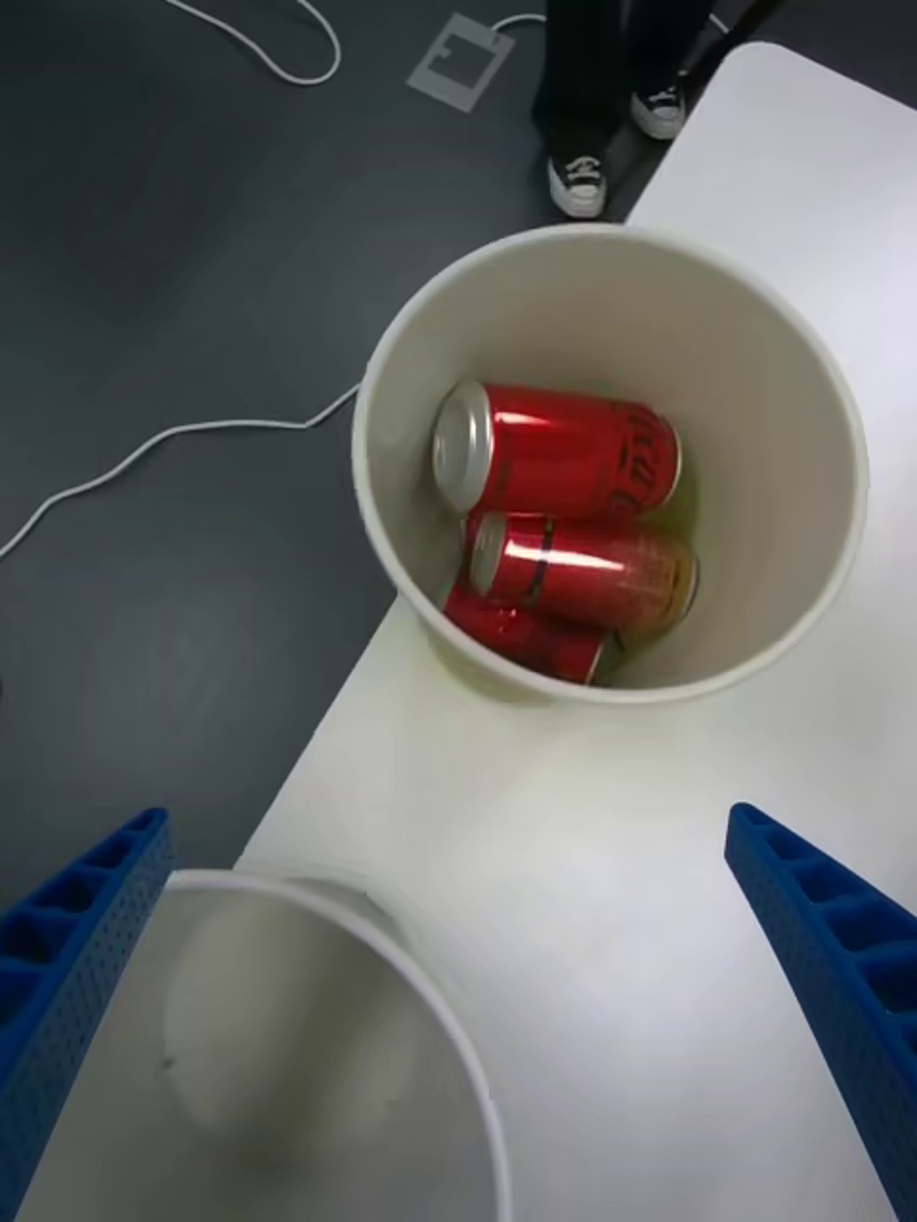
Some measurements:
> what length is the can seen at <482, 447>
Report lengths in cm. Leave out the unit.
13.2
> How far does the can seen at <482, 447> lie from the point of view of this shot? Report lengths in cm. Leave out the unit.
35.3
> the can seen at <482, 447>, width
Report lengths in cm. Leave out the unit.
6.3
